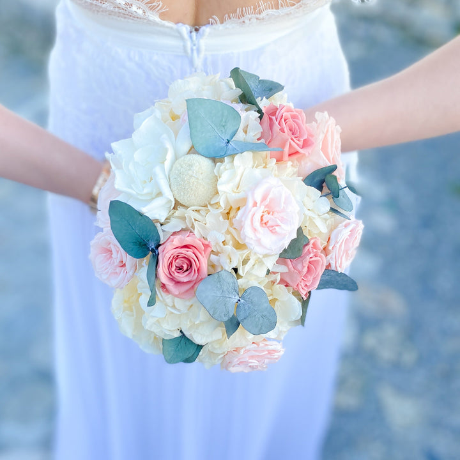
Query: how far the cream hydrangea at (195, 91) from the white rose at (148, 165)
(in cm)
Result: 8.6 cm
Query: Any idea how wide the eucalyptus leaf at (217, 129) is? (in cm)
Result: 4.4 cm
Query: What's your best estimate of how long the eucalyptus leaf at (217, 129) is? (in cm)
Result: 8.1 cm
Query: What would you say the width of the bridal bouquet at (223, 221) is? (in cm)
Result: 23.4 cm
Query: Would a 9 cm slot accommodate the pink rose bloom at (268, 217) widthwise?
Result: Yes
